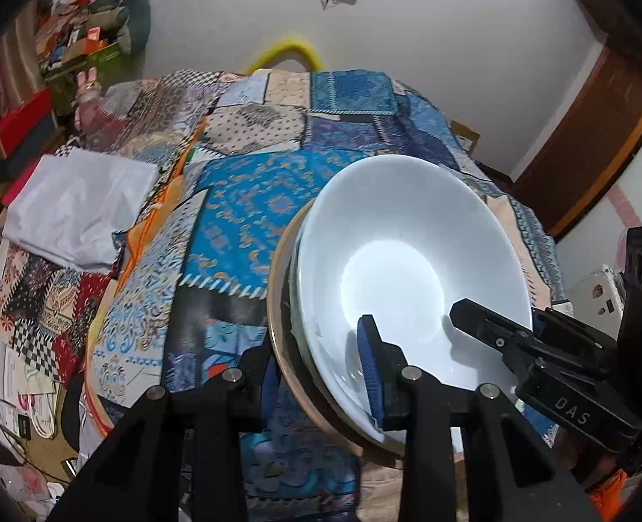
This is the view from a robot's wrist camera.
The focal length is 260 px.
For this image, determine the depth of pixel column 523, row 122.
A. 95.3 inches
B. 56.9 inches
Answer: B
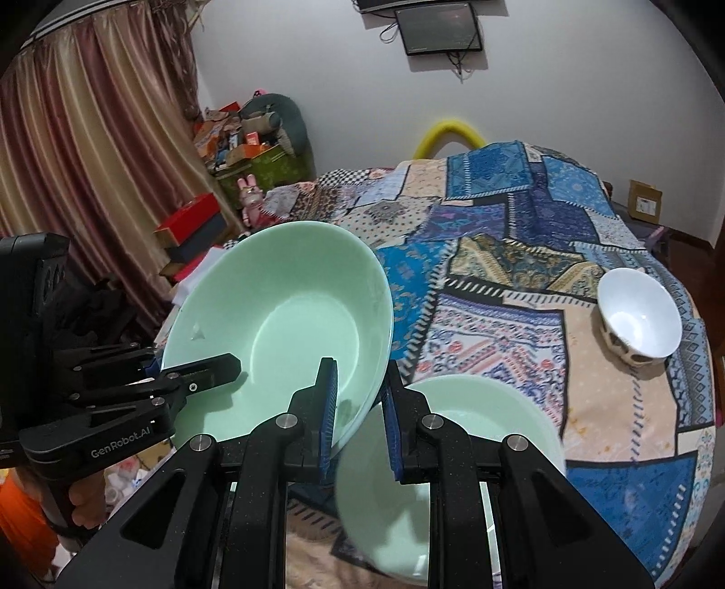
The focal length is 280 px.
For this image, determine the depth of pixel column 181, row 162.
A. 84.5 inches
B. 33.8 inches
C. 133.8 inches
D. 53.4 inches
Answer: D
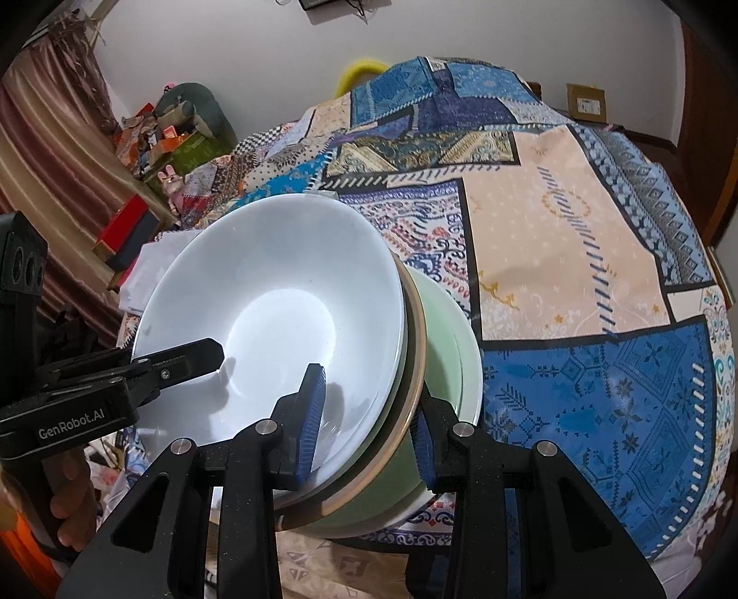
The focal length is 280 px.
For this image, determine the depth of pixel column 520, row 329.
A. 4.3 inches
B. 2.8 inches
C. 6.7 inches
Answer: C
